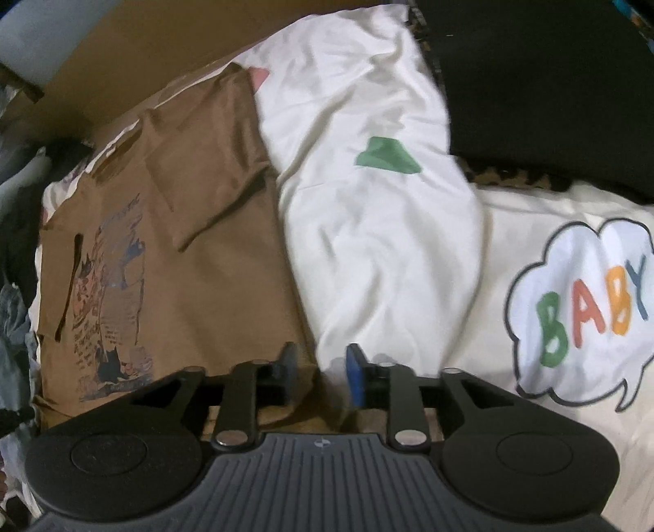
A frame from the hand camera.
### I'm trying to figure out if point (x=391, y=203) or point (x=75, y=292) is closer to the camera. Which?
point (x=391, y=203)

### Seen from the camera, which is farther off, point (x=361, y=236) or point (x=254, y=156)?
point (x=254, y=156)

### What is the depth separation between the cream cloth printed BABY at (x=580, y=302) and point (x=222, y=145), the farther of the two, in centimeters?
about 13.9 cm

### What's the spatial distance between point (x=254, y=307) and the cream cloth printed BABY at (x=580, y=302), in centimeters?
about 24.9 cm

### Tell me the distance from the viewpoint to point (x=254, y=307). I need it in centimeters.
about 23.6 cm

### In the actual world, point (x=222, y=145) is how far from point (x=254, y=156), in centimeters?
about 5.8 cm

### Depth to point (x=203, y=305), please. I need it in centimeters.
about 25.3 cm

